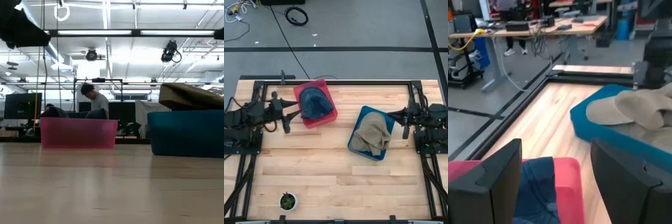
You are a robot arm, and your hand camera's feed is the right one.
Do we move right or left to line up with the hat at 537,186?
left
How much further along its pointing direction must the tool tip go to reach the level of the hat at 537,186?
0.157 m
